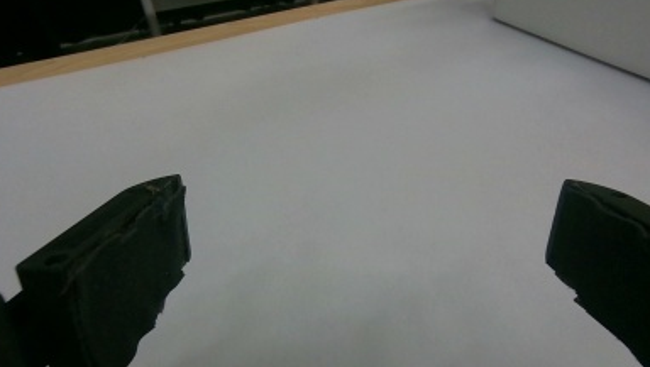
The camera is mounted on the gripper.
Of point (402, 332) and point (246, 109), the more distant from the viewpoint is point (246, 109).
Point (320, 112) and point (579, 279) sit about 231 millimeters from each other.
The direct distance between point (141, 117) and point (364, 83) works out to 185 millimeters.
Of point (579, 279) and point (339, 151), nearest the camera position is point (579, 279).
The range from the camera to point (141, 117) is 285 millimeters.
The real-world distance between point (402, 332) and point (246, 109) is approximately 205 millimeters.
